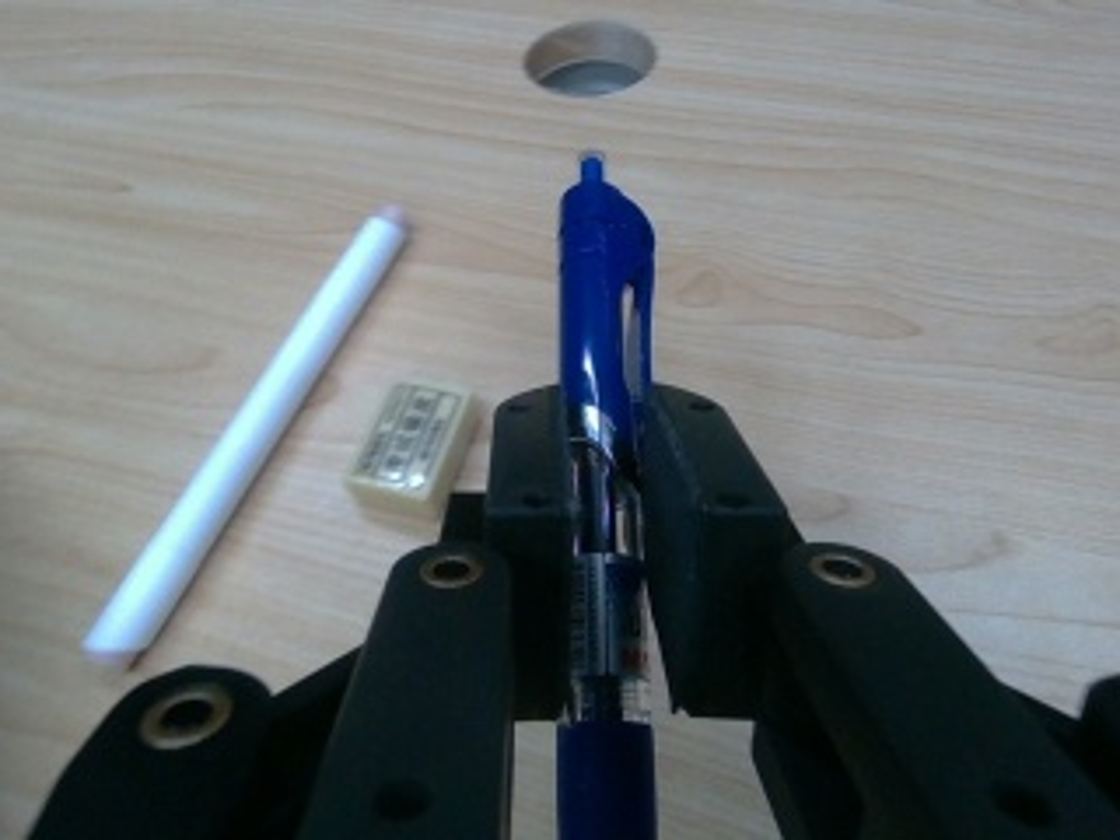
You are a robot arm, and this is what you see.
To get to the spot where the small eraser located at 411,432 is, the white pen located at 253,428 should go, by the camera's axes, 4.1 cm to the right, 0.1 cm down and 0.9 cm back.
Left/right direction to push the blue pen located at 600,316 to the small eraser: left.
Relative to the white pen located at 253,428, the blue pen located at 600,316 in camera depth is closer.
